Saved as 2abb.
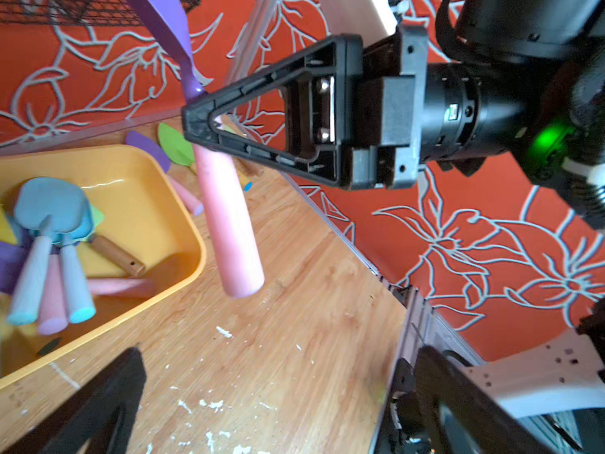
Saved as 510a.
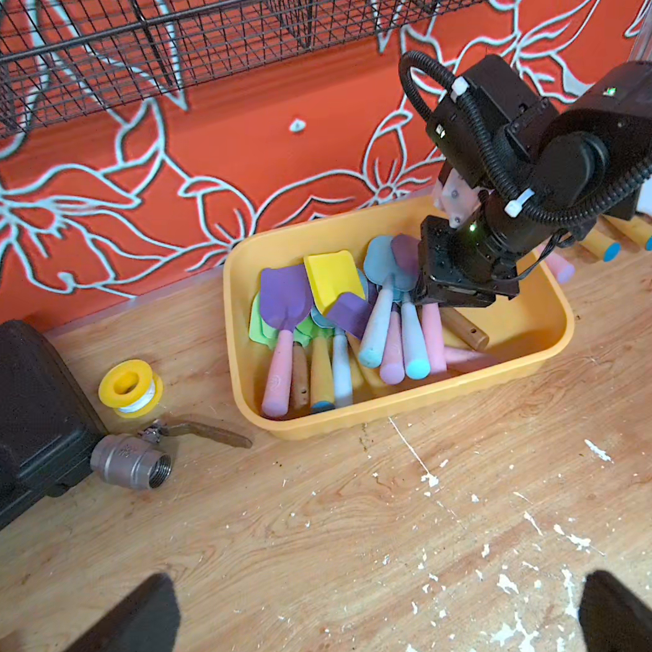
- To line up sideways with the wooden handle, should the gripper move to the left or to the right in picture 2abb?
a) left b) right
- a
